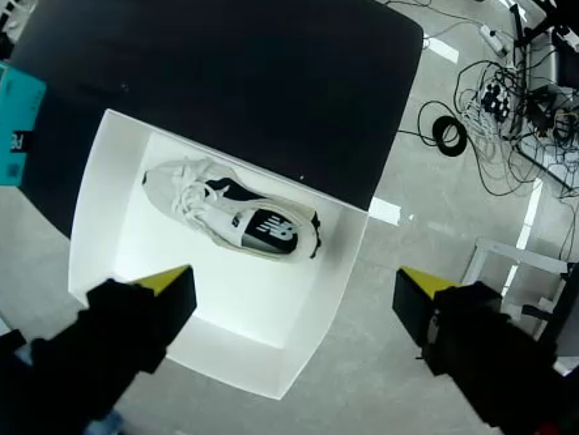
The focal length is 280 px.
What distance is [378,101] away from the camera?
41.9 centimetres

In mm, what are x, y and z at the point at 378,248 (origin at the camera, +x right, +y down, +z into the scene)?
(406, 152, 1223)

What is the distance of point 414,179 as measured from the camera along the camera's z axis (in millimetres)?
1177

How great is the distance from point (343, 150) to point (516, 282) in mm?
1596

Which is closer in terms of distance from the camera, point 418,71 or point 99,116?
point 99,116

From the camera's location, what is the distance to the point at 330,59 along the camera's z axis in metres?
0.413

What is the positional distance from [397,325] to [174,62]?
1.431 m

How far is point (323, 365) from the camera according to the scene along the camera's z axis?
131.5cm

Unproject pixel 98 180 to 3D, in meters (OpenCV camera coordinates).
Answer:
(-0.290, -0.044, 0.344)

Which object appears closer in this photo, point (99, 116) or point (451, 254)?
point (99, 116)

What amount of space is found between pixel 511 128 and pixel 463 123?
0.349 metres

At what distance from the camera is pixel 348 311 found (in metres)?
1.268

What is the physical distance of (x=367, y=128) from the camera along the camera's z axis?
0.425 meters

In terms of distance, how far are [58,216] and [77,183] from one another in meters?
0.111

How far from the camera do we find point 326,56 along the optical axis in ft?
1.354

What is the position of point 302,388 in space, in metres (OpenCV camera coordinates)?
(0.070, 0.976, 1.341)

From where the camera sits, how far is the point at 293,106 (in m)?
0.426

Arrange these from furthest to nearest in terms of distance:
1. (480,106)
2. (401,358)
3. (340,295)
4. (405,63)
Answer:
(401,358) > (480,106) > (405,63) > (340,295)

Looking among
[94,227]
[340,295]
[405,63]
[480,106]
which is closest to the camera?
[340,295]

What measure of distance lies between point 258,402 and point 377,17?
5.945 feet

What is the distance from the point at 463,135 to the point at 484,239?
1.782ft

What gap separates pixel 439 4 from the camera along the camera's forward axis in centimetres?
103.0

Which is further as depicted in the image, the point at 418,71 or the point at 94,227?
the point at 418,71
